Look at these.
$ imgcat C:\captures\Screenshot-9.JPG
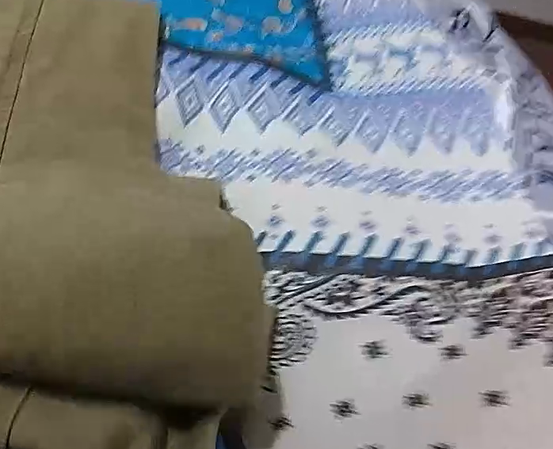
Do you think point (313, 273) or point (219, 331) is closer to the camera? point (219, 331)
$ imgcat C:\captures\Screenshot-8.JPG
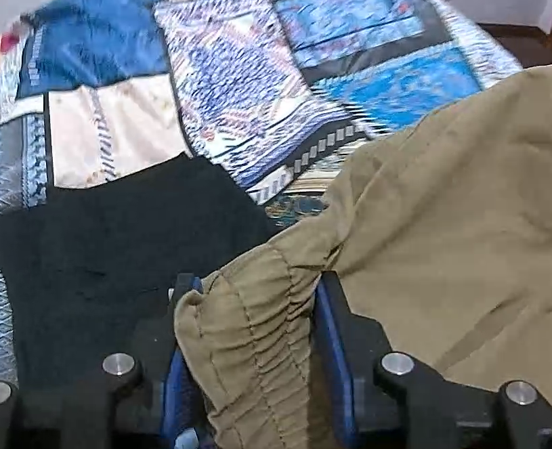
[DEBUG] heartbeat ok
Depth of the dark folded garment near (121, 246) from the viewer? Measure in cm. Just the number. 35.2
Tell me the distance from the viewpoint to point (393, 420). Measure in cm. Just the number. 6.7
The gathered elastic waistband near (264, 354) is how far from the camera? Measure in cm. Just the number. 10.3
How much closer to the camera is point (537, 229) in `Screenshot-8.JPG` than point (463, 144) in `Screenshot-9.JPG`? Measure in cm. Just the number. 7.8
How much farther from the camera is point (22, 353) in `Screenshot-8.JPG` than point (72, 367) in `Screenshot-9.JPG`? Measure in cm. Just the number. 17.4
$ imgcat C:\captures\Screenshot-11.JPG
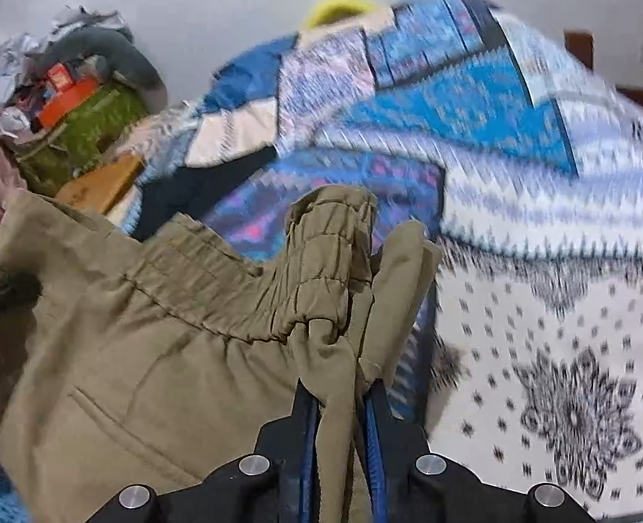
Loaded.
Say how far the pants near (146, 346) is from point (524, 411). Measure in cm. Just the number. 20.2
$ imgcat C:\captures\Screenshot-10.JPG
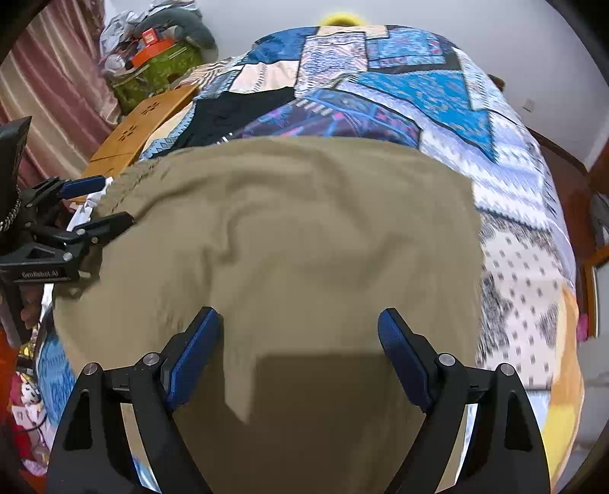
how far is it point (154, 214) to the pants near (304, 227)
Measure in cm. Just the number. 11.4
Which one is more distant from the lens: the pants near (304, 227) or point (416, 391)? pants near (304, 227)
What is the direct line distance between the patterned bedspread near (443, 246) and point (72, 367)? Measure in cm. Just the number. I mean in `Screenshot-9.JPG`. 14.0
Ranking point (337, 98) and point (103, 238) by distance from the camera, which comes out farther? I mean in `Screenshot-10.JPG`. point (337, 98)
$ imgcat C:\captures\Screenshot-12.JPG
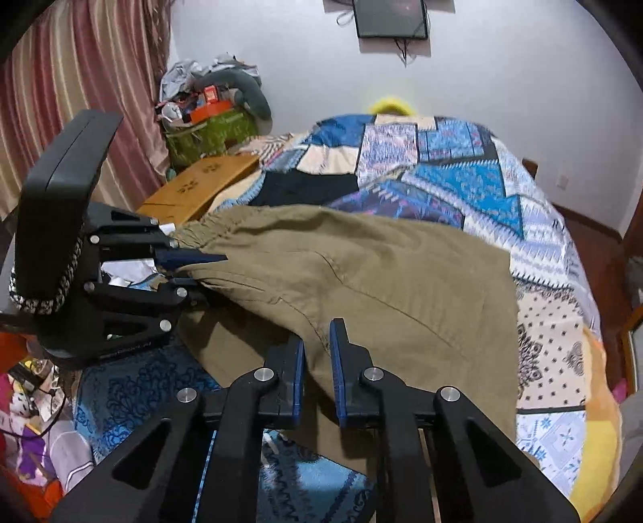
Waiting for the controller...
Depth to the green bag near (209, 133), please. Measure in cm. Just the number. 132.4
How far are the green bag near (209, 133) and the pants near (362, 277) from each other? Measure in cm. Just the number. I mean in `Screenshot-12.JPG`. 159.2
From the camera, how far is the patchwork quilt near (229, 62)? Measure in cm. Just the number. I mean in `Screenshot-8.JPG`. 49.7
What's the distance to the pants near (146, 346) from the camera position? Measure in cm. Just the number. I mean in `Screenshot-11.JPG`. 17.2
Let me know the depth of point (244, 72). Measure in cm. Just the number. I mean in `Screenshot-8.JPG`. 50.2
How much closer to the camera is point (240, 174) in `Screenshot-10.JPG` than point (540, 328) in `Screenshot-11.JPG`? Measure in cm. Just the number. 8.6
